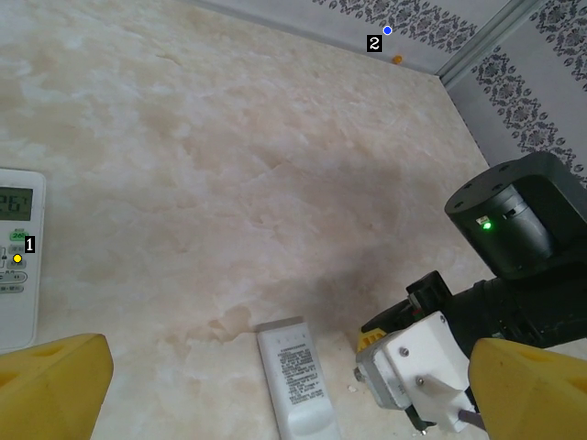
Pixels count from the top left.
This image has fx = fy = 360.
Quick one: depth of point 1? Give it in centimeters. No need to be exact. Looks like 24 cm.
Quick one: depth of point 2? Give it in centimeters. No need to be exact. It's roughly 68 cm from the lens.
